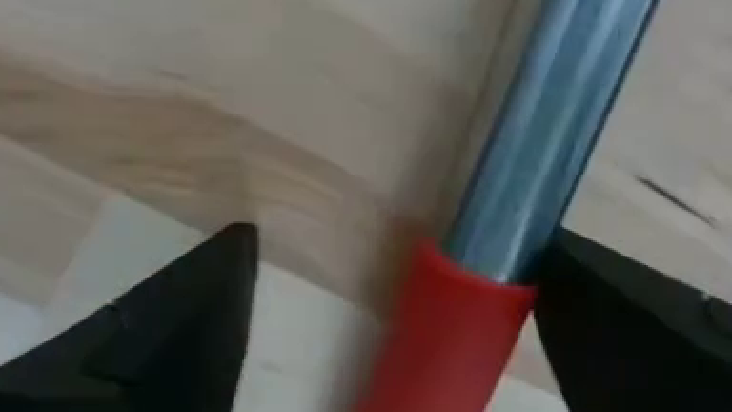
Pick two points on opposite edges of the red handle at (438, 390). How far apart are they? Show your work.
Real size ≈ 1.9 cm
Opposite edges: (377, 367), (484, 407)
Apparent size = sqrt((484 - 377)^2 + (407 - 367)^2) = 114 px
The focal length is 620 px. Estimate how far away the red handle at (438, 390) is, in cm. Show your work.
Distance from the camera = focal length * real size / apparent size = 620 * 1.9 / 114 = 10.3 cm
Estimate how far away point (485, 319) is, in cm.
9.4
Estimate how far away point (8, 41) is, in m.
0.087
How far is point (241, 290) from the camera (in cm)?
9.5
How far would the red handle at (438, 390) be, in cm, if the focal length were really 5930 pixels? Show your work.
Distance from the camera = focal length * real size / apparent size = 5930 * 1.9 / 114 = 98.8 cm
